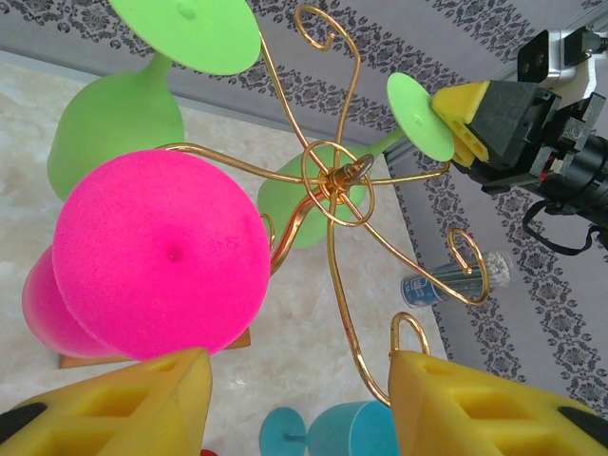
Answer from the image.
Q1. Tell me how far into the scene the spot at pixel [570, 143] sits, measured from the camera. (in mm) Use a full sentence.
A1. Seen from the camera, the spot at pixel [570, 143] lies at a depth of 252 millimeters.

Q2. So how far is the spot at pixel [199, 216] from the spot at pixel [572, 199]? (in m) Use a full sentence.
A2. The distance separating the spot at pixel [199, 216] and the spot at pixel [572, 199] is roughly 0.292 meters.

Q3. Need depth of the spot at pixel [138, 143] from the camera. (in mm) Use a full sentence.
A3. Measured from the camera, the spot at pixel [138, 143] is 218 millimeters away.

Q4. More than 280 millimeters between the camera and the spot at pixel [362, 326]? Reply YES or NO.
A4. YES.

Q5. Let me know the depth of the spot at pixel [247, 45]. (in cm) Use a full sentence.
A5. The camera is separated from the spot at pixel [247, 45] by 18.1 centimeters.

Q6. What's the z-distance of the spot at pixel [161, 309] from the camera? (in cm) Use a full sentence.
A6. Seen from the camera, the spot at pixel [161, 309] lies at a depth of 12.3 centimeters.

